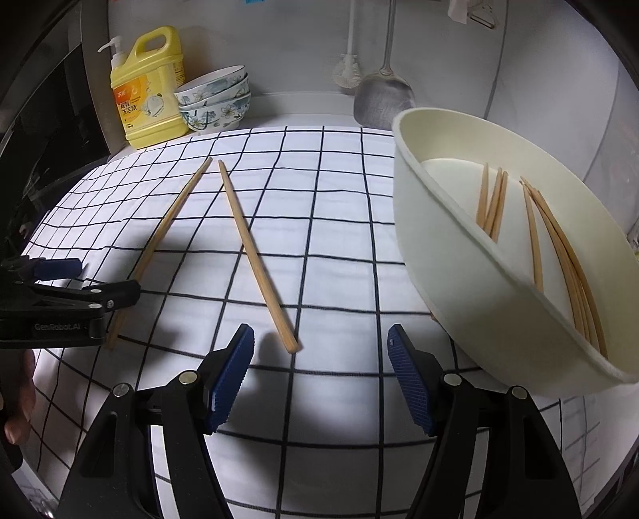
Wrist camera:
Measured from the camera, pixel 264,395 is 112 mm away.
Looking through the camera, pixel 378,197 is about 210 mm away.
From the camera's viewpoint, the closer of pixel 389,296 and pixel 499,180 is pixel 389,296.
